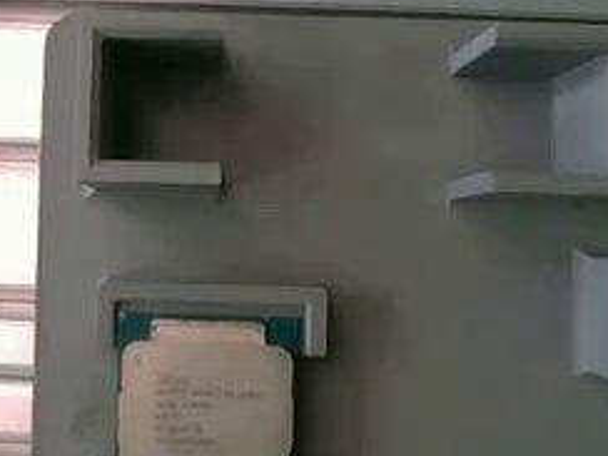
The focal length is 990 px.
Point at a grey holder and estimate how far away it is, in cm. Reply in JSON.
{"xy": [559, 98], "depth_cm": 25.5}
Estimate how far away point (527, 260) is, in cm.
25.9
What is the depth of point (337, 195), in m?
0.26
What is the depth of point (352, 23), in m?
0.26
